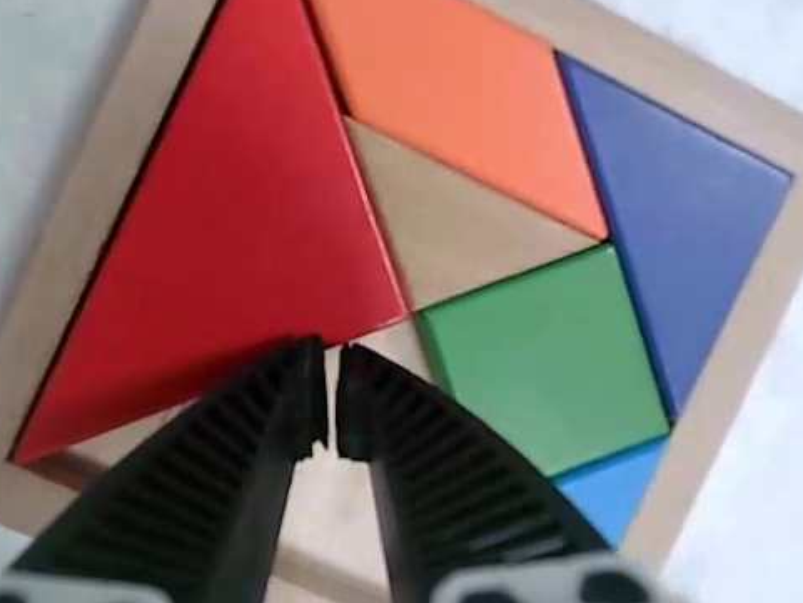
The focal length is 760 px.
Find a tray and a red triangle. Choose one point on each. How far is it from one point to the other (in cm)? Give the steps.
Tray: at (124, 141), depth: about 12.3 cm
Red triangle: at (234, 224), depth: about 12.4 cm
Offset in the image plane: about 2.2 cm
Depth offset = 12.4 - 12.3 = 0.1 cm
Straight-line distance = sqrt(offset in the image plane^2 + depth offset^2) = sqrt(2.2^2 + 0.1^2) = 2.2 cm
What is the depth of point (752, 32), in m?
0.136
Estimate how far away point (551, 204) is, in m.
0.127
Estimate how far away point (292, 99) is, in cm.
12.2
